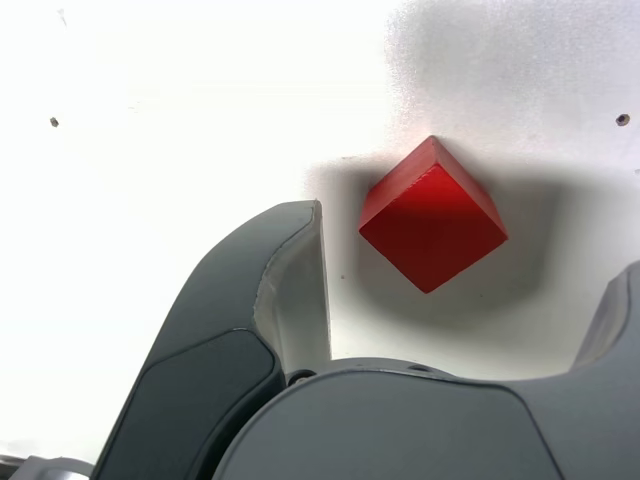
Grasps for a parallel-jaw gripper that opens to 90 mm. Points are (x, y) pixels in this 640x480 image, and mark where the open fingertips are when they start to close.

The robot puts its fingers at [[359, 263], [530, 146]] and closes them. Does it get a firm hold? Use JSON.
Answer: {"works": true}

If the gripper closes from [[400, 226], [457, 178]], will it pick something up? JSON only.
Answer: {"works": false, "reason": "too_narrow"}

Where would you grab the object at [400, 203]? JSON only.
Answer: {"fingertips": [[359, 257], [511, 137]]}

